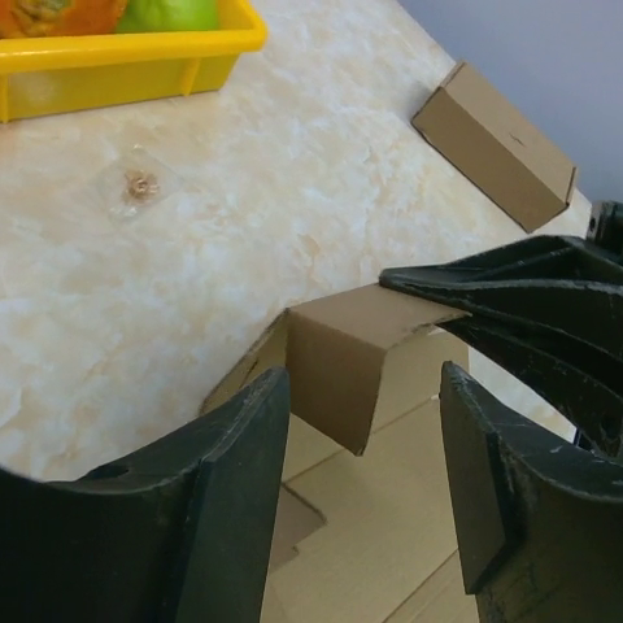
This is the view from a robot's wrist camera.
Q1. Quick one: is the yellow tray at 13,78 closer to the lens than the cardboard at 466,120, or farther?
A1. Closer

Q2. Do your fingertips sit right of the cardboard at 466,120? Return a boolean.
A2. False

Q3. Seen from the wrist camera, is moving the yellow tray at 13,78 toward the cardboard at 466,120 a move to the right or to the left?
A3. Right

